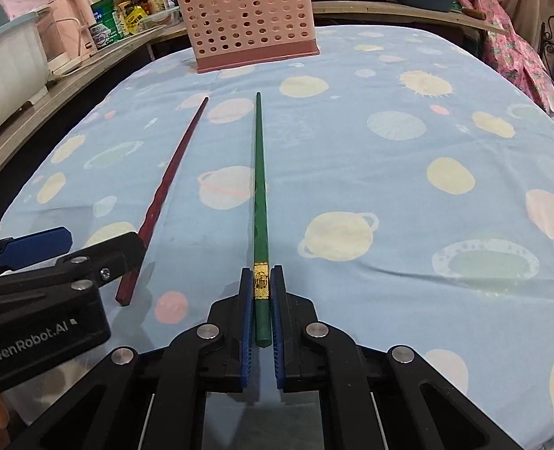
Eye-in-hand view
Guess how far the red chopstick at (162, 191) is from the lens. Depth: 7.4 inches.
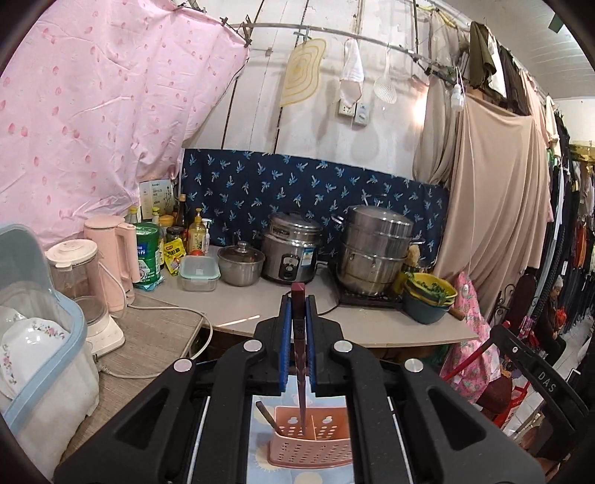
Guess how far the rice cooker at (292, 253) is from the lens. Depth: 34.5 inches.
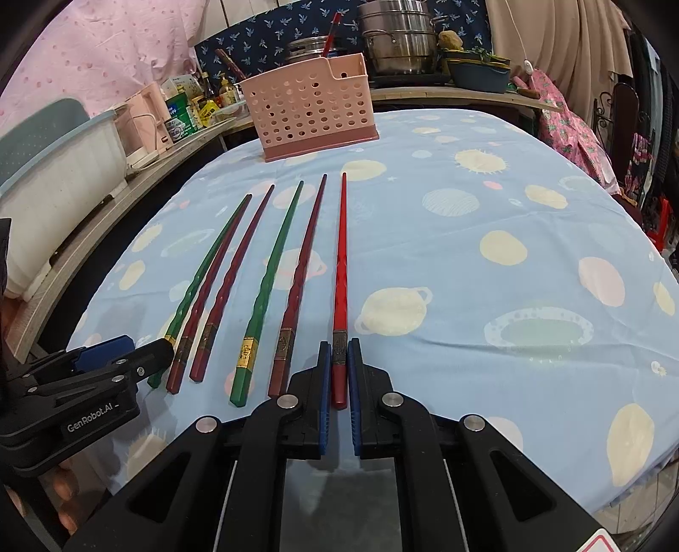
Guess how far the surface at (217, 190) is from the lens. Depth: 13.5 inches.
